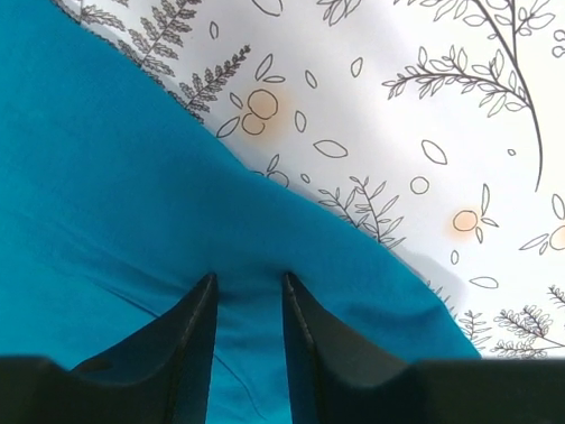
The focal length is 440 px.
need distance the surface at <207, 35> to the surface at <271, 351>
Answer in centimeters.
11.0
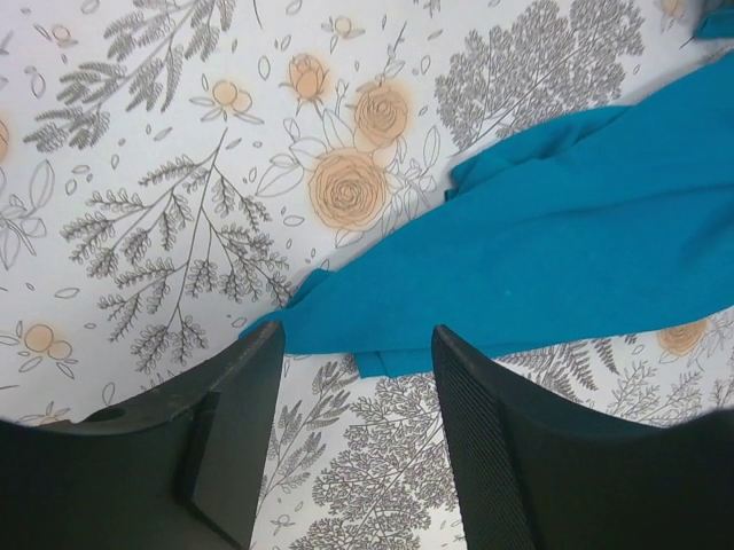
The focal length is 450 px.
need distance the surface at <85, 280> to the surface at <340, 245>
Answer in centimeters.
11.8
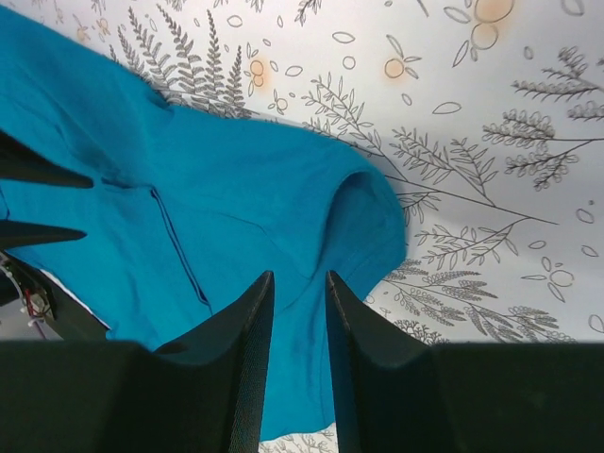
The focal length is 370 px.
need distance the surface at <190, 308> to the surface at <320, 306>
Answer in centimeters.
14.8
